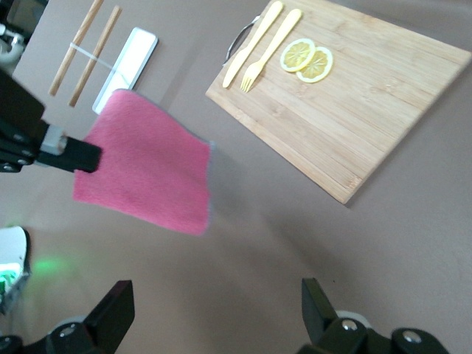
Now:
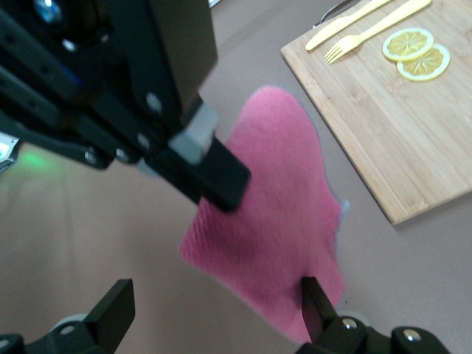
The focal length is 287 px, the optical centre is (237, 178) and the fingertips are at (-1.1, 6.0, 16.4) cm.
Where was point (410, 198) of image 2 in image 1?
[346, 179]
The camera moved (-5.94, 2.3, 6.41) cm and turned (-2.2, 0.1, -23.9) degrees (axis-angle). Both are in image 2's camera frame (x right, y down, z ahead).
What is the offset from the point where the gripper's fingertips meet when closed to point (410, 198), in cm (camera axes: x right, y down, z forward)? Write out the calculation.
Same point in image 1: (346, 179)
Lens distortion: small
Without the rotation = (346, 179) rotated by (2.2, -0.1, 23.9) degrees = (338, 212)
Shift in x = 338 - 410 = -72 px
Pixels from centre = 338 - 237 = 101 px
Depth = (focal length * move right - pixels from centre * move ahead) / shift = (287 * (-5.94) - 101 * 6.41) / (-72) = (-1704.78 - 647.41) / (-72) = -2352.19 / (-72) = 32.7 cm
Right of the camera ~ 20.0 cm
Down from the camera ~ 2.4 cm
Offset = (right, down, depth) - fingertips = (20.0, 2.4, 32.7) - (-1.1, 6.0, 16.4) = (21.1, -3.6, 16.3) cm
Would the fingertips close on that exact spot? no
